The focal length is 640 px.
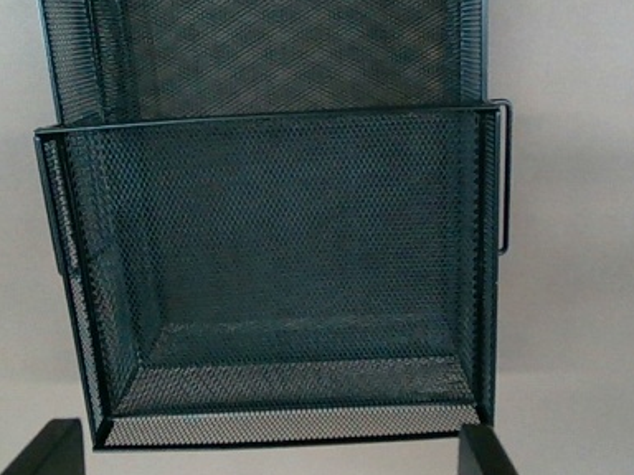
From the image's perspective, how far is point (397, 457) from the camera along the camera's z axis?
1.891ft

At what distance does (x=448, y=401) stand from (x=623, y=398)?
227mm

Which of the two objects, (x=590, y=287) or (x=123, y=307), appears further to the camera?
(x=590, y=287)

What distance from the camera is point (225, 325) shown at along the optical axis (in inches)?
21.06

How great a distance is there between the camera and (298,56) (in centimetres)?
46.7

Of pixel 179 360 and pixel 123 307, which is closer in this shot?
pixel 123 307

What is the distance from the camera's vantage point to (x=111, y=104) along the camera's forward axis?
448 mm

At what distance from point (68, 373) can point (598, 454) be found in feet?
1.542

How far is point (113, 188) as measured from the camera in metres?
0.424

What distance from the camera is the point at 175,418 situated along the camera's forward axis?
0.417 meters

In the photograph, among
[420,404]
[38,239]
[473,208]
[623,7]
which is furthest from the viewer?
[38,239]

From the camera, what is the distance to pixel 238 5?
1.497ft

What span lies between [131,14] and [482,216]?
29.2cm

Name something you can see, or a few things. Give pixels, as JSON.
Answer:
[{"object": "black mesh basket", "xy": [266, 122]}]

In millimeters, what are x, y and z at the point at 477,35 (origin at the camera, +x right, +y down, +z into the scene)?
(90, -114, 353)

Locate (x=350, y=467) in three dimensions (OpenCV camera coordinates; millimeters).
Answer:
(30, 206, 580)

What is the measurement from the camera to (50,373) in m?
0.556

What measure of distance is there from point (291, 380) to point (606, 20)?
0.344 m
